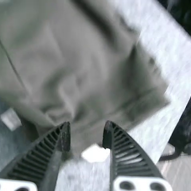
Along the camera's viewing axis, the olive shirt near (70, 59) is 0.197 metres out.
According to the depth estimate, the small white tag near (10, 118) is 0.177 metres from the camera.
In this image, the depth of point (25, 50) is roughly 0.173 metres.
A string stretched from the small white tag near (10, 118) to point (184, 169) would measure 1.065 metres.
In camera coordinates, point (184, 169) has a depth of 1.001 metres.
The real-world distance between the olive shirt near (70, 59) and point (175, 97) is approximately 0.175 metres.
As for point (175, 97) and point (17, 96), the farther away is point (175, 97).
